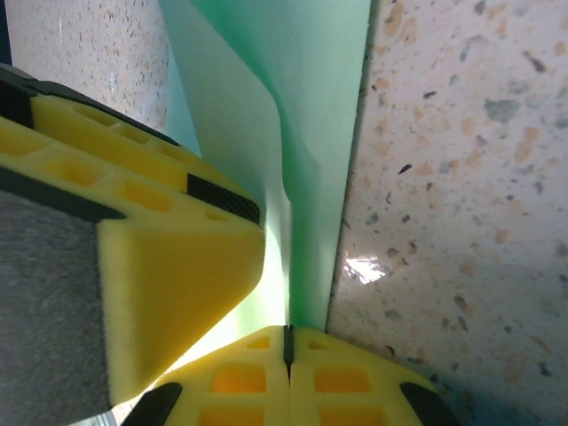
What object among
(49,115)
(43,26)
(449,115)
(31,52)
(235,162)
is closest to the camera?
(449,115)

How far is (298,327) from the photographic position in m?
0.089

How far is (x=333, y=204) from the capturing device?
8.0 cm

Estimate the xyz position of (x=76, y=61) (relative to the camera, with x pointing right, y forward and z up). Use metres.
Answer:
(-0.142, 0.234, 0.106)

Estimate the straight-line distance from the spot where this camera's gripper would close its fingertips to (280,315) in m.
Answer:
0.010

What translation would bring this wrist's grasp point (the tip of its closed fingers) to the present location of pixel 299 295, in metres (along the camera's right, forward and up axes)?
(0.002, -0.001, 0.014)

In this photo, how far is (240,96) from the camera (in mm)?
99

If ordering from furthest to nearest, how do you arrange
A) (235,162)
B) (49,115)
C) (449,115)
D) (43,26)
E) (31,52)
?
(31,52) > (43,26) > (235,162) > (49,115) > (449,115)

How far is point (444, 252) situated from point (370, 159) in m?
0.023

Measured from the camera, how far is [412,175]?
65 millimetres

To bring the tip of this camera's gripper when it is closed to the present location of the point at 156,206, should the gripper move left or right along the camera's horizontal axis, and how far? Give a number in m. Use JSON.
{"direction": "left", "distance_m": 0.027}

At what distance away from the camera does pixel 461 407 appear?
6.4 cm

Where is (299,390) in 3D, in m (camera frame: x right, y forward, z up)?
(0.002, 0.060, -0.030)

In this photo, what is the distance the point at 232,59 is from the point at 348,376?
3.42 inches

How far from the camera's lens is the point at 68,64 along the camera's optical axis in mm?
252

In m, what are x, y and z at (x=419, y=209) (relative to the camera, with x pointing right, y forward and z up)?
(0.025, 0.065, 0.001)

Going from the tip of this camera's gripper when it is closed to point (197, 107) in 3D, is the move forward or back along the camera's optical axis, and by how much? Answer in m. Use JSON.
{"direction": "forward", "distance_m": 0.023}

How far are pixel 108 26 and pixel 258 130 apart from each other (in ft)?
0.462

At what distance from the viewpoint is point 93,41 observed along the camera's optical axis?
20.1 centimetres

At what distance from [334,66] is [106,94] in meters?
0.171

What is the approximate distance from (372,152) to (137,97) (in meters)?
0.133

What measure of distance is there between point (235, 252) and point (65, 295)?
0.100 ft

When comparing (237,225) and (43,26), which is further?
(43,26)

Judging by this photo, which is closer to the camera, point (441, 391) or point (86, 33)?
point (441, 391)

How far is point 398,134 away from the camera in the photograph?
2.60 inches

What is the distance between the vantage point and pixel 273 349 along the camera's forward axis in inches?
3.00

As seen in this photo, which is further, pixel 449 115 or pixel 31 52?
pixel 31 52
